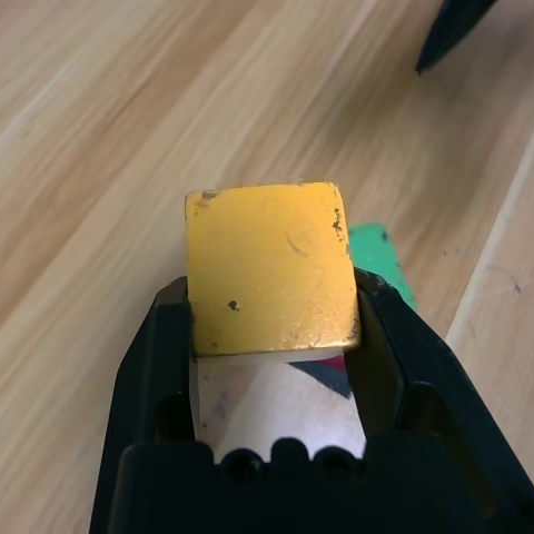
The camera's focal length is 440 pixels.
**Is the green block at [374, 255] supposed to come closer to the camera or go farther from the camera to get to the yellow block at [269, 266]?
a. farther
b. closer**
b. closer

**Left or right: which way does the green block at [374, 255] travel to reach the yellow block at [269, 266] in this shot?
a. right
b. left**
b. left

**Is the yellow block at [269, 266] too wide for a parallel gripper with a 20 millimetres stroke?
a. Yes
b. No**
a. Yes

